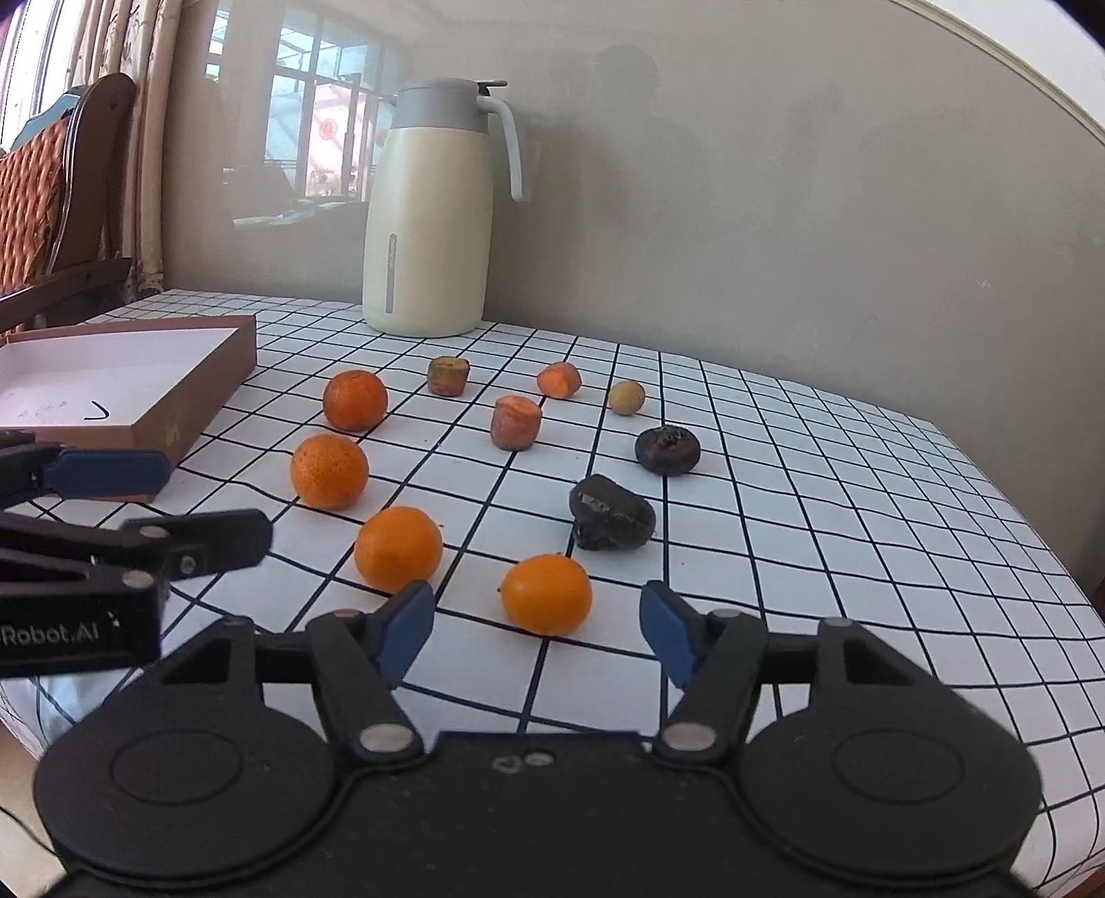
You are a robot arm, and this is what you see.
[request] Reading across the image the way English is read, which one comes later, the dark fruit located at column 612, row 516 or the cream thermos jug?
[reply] the dark fruit
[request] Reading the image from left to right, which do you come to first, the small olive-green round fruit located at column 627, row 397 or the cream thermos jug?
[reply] the cream thermos jug
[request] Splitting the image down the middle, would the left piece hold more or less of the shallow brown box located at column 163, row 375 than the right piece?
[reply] more
